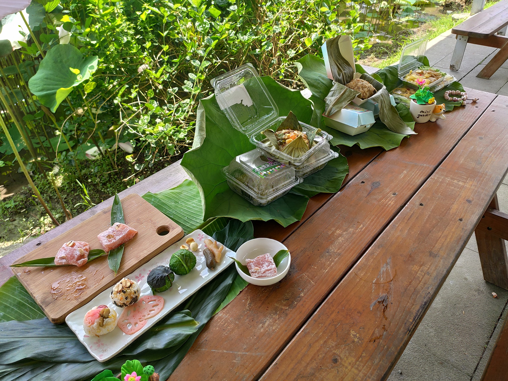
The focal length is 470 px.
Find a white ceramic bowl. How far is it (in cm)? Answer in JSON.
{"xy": [259, 250], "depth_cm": 90.4}
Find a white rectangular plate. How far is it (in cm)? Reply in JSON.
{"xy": [170, 297], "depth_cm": 82.5}
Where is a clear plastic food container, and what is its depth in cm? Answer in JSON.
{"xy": [258, 111], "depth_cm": 111.3}
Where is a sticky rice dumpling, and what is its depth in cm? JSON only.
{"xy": [290, 138], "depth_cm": 104.2}
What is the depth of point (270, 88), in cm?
116.5
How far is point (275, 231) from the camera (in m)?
0.96
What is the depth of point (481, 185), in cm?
103.2
